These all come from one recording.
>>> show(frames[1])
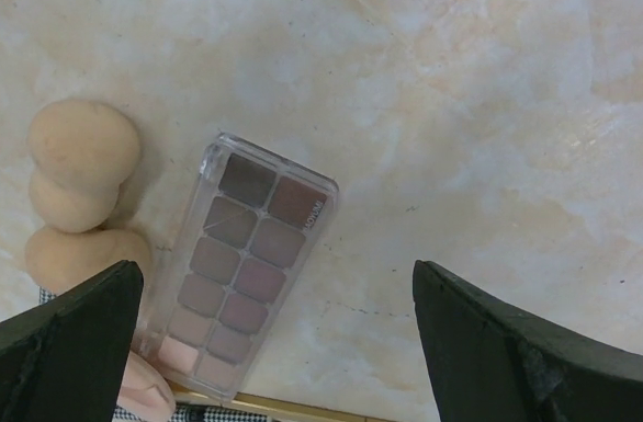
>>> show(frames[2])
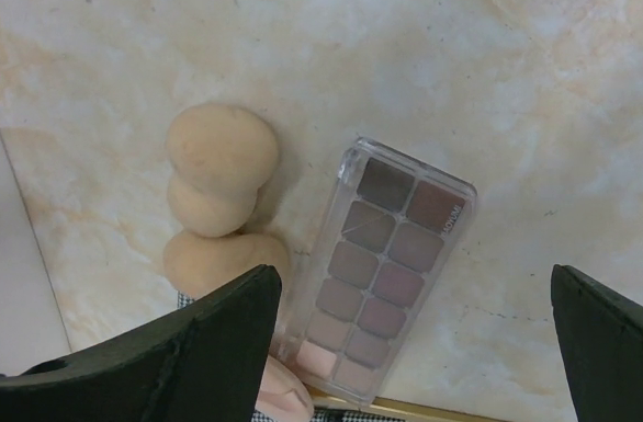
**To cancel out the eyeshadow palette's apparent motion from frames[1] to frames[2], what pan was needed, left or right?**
right

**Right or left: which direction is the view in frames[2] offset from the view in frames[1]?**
left

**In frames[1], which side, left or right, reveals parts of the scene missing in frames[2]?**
right

